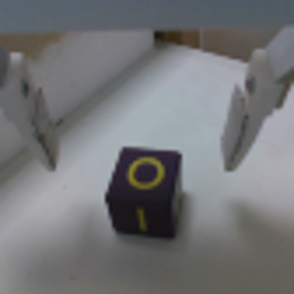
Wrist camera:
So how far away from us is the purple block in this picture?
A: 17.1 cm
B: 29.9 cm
A

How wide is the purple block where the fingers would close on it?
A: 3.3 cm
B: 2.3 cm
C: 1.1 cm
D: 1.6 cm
A

